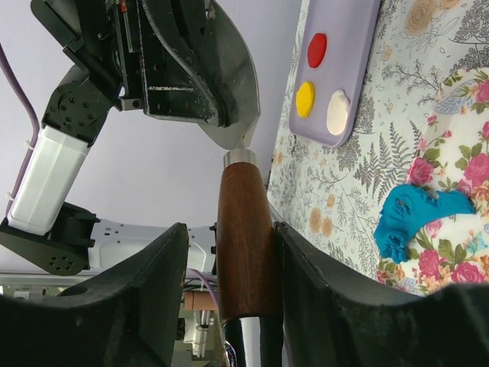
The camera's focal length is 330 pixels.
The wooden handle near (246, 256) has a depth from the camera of 12.6 centimetres.
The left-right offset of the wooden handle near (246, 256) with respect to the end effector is 0.6 centimetres right.
